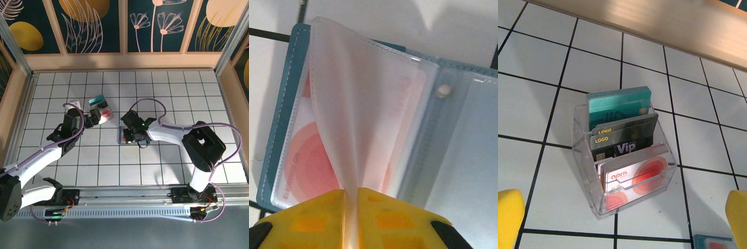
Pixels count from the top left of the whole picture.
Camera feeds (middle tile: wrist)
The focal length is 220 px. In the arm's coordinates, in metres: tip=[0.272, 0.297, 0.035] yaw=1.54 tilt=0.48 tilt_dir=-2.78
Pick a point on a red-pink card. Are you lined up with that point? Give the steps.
Red-pink card: at (310, 170)
Spot straight below the gripper: (353, 193)
Offset right in the picture ≈ -0.023 m
Offset up in the picture ≈ 0.009 m
Picture right, in the arm's axes = (cos(yaw), sin(yaw)) = (cos(1.54), sin(1.54)) = (0.031, 1.000)
Picture up, in the arm's axes = (-sin(yaw), cos(yaw)) = (-1.000, 0.031)
Move = offset right × picture right + offset up × picture up = -0.023 × (0.031, 1.000) + 0.009 × (-1.000, 0.031) = (-0.010, -0.023) m
Target = tip + move = (0.272, 0.297) + (-0.010, -0.023) = (0.262, 0.274) m
Length of the move = √((-0.010)² + (-0.023)²) = 0.025 m
Lined up (within 0.02 m)? 0.025 ≥ 0.02, so no
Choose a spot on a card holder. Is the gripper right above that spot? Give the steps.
Card holder: at (280, 135)
Spot straight below the gripper: (353, 193)
Offset right in the picture ≈ -0.041 m
Offset up in the picture ≈ 0.027 m
Picture right, in the arm's axes = (cos(yaw), sin(yaw)) = (cos(1.54), sin(1.54)) = (0.031, 1.000)
Picture up, in the arm's axes = (-sin(yaw), cos(yaw)) = (-1.000, 0.031)
Move = offset right × picture right + offset up × picture up = -0.041 × (0.031, 1.000) + 0.027 × (-1.000, 0.031) = (-0.028, -0.040) m
Target = tip + move = (0.272, 0.297) + (-0.028, -0.040) = (0.244, 0.257) m
Length of the move = √((-0.028)² + (-0.040)²) = 0.049 m
Lined up (within 0.02 m)? 0.049 ≥ 0.02, so no
